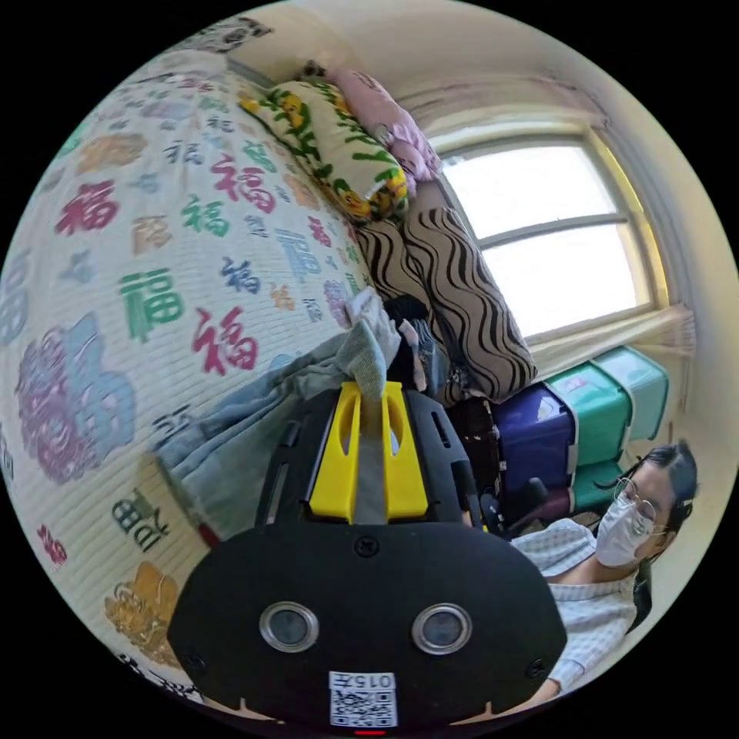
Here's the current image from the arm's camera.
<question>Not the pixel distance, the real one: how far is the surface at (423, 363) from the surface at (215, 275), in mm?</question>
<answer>That's roughly 694 millimetres.</answer>
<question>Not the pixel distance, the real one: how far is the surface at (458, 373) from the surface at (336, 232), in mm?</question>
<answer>That's roughly 941 millimetres.</answer>
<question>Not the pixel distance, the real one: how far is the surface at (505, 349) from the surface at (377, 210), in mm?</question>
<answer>That's roughly 1040 millimetres.</answer>
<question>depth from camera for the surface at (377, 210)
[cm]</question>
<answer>That's 101.5 centimetres.</answer>
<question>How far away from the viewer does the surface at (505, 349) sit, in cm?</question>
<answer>I'd estimate 98.9 centimetres.</answer>
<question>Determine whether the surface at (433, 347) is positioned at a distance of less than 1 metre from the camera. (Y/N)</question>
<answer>Y</answer>
